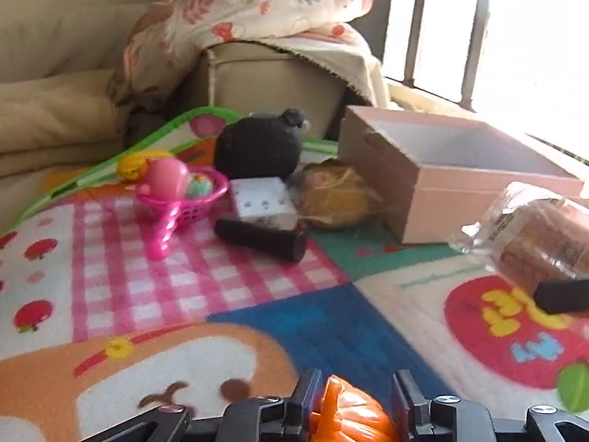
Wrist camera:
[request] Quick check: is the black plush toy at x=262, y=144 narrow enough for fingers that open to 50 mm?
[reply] No
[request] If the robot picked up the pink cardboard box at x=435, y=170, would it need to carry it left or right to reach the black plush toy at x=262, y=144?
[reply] Left
